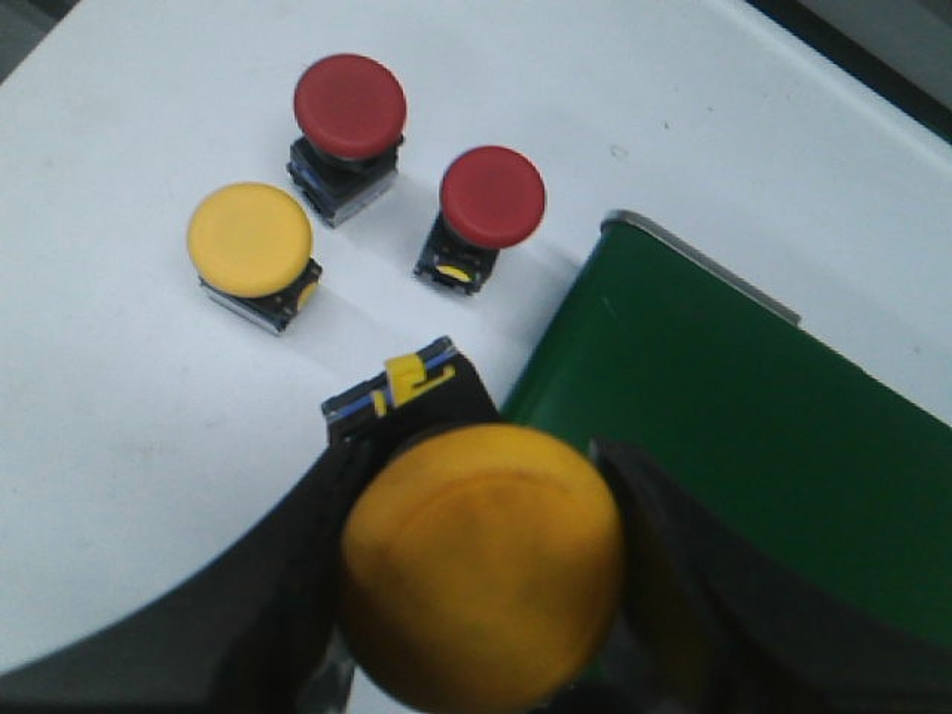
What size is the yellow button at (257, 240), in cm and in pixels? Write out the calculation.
Real size ≈ 3.8 cm
Endpoints: (188, 240), (311, 240)
Apparent size = 311 - 188 = 123 px
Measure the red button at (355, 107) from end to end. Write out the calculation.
Real size ≈ 3.7 cm
Endpoints: (295, 107), (405, 107)
Apparent size = 405 - 295 = 110 px
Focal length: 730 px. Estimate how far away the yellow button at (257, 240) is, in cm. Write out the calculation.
Distance from the camera = focal length * real size / apparent size = 730 * 3.8 / 123 = 22.6 cm
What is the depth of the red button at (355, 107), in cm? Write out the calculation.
Distance from the camera = focal length * real size / apparent size = 730 * 3.7 / 110 = 24.6 cm
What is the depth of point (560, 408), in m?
0.25
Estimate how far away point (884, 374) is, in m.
0.36
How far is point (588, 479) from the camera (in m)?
0.10
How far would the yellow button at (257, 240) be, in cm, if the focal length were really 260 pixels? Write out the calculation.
Distance from the camera = focal length * real size / apparent size = 260 * 3.8 / 123 = 8.0 cm
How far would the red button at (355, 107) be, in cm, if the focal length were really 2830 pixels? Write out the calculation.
Distance from the camera = focal length * real size / apparent size = 2830 * 3.7 / 110 = 95.2 cm
